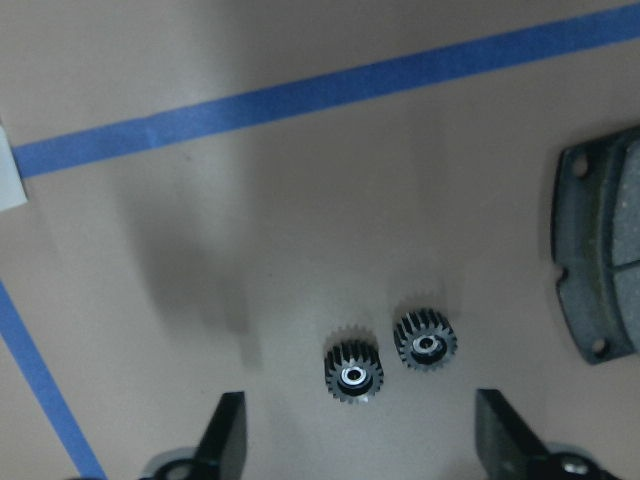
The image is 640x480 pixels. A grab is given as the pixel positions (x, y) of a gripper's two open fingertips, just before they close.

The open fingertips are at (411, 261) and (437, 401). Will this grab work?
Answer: Yes

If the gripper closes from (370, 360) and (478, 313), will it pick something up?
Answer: No

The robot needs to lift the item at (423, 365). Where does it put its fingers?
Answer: [[414, 262], [429, 401]]

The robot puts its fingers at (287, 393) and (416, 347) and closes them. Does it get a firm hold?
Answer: No

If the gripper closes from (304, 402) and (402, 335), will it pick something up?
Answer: No

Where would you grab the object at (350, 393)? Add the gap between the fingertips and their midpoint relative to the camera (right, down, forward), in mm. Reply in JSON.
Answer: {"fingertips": [[322, 316], [376, 419]], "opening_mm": 53, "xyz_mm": [11, 49, 178]}

